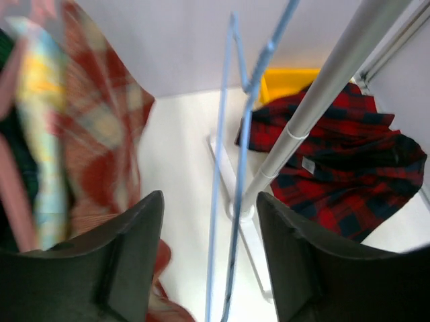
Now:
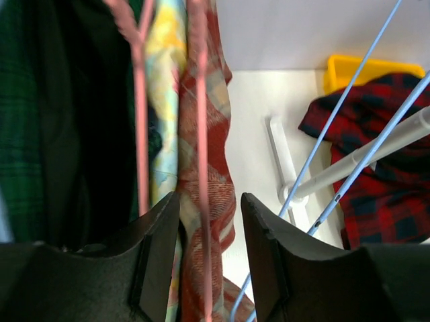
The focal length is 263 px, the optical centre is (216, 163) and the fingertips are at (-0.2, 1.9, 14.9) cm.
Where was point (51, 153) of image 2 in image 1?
out of view
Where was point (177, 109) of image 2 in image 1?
[56, 150]
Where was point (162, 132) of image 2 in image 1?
[38, 175]
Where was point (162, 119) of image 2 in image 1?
[37, 162]
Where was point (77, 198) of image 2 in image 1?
out of view
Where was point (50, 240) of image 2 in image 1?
out of view
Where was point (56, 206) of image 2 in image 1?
out of view
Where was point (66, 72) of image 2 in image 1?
out of view
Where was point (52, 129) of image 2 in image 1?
out of view
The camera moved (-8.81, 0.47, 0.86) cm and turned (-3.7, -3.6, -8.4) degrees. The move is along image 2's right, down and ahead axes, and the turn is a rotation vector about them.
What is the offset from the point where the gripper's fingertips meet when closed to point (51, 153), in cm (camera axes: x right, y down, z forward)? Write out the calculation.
Same point in image 1: out of view, so can't triangulate
Depth by eye ≈ 19.8 cm
Right of the camera ≈ -12.6 cm
Down from the camera ≈ -0.8 cm
From the fingertips = (right, down, depth) - fingertips = (-12.6, -0.8, 19.8) - (-0.2, 1.9, 14.9) = (-12.4, -2.7, 4.9) cm
Would the fingertips close on that exact spot? no
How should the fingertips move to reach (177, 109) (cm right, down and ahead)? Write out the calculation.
Same point in image 1: (56, 150)
Lens distortion: small
Without the rotation = (56, 150) rotated by (3.7, 3.6, 8.4) degrees = (81, 112)
Parallax in x = 81 - 177 = -96 px
Pixels from centre = 81 - 216 = -135 px
Depth = (focal length * move right - pixels from centre * move ahead) / parallax = (263 * (-8.81) - (-135) * 0.86) / (-96) = (-2317.03 - (-116.1)) / (-96) = -2200.93 / (-96) = 22.9 cm
Right of the camera = (x - centre x) * depth / focal length = (177 - 216) * 22.9 / 263 = -3.4 cm
Down from the camera = (y - centre y) * depth / focal length = (109 - 163) * 22.9 / 263 = -4.7 cm
From the fingertips = (right, down, depth) - fingertips = (-3.4, -4.7, 22.9) - (-0.2, 1.9, 14.9) = (-3.2, -6.6, 8.0) cm
Would the fingertips close on that exact spot? no
